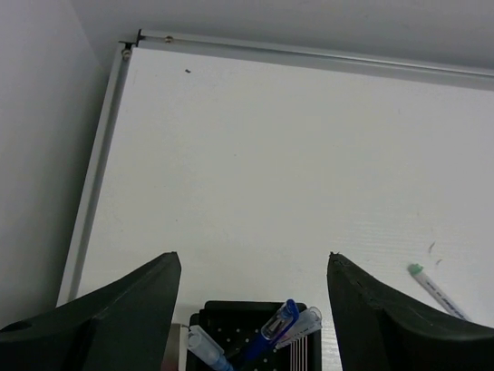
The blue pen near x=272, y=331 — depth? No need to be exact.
Estimated at 9 in.
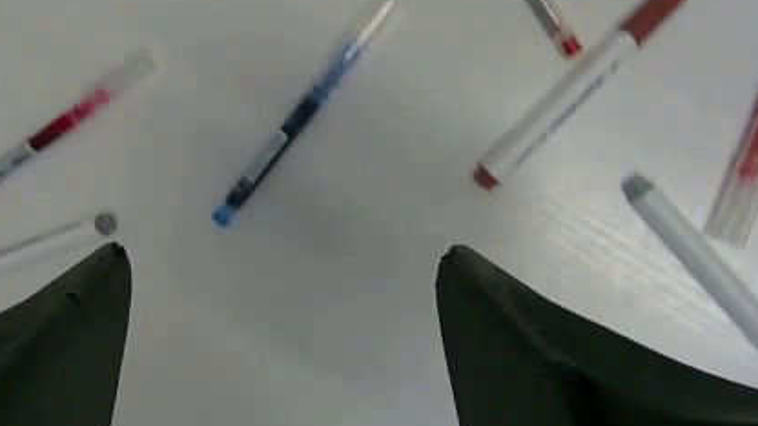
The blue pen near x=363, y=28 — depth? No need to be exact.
Estimated at 14 in.
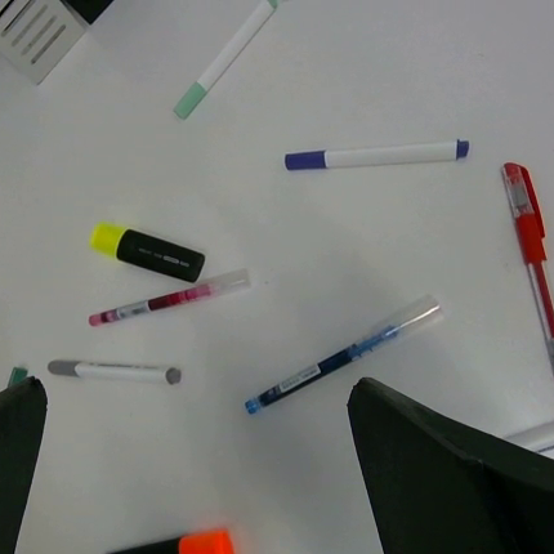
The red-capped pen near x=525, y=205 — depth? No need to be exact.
Estimated at 12 in.
